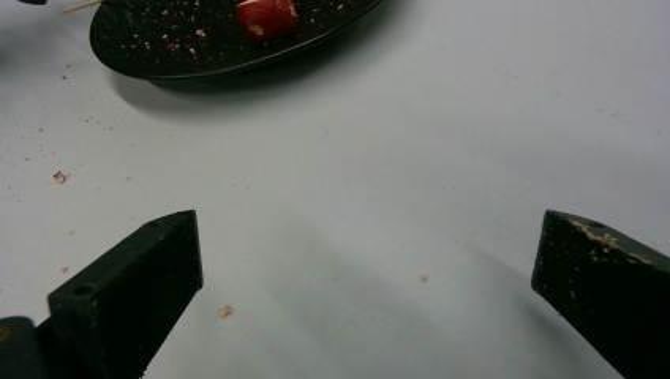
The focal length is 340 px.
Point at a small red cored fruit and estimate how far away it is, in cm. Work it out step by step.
Pixel: (266, 16)
Endpoints: (237, 21), (296, 21)
Span in pixels = 296 - 237 = 59 px
Actual span ≈ 3.0 cm
Distance = focal length × actual span / span in pixels = 340 × 3.0 / 59 = 17.3 cm
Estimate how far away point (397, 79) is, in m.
0.17
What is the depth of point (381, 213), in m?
0.13
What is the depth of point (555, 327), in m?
0.10
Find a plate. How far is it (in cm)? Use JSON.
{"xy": [161, 40], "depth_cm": 21.0}
